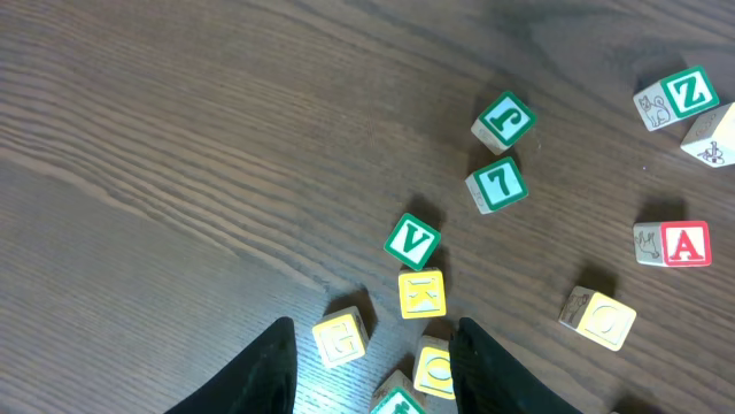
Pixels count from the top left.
### Sideways adjustment for the yellow block located at x=419, y=283 (cm)? Format: JSON Positive means right.
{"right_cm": 3.4}

### Lateral offset direction of the yellow-edged block located at x=340, y=335 relative to the TCP: left or right? Format: JSON
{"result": "left"}

### Along the line the hand is pointing, how far ahead of the fingertips does the yellow block located at x=419, y=283 lie (cm)? Format: JSON
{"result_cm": 13.5}

### Along the gripper's pointing direction, how far is the fingertip plane from the yellow-edged block located at x=340, y=335 (cm)? Format: JSON
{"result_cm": 12.1}

